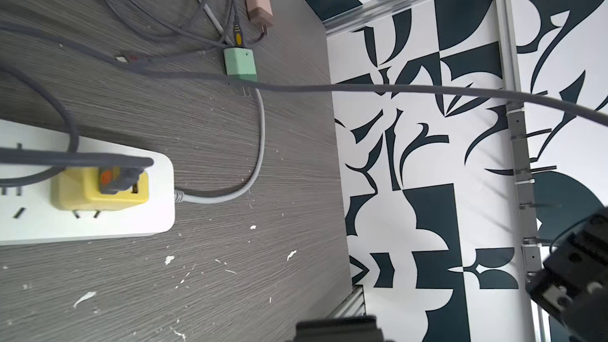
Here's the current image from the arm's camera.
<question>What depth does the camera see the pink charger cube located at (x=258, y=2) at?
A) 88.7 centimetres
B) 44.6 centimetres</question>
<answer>B</answer>
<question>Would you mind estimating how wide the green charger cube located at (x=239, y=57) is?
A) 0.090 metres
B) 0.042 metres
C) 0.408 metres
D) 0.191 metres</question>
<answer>B</answer>
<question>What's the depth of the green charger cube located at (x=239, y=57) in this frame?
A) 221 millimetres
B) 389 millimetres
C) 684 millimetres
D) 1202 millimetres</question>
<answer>B</answer>
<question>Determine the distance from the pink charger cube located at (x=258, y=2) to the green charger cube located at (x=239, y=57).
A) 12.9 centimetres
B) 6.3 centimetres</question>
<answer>A</answer>
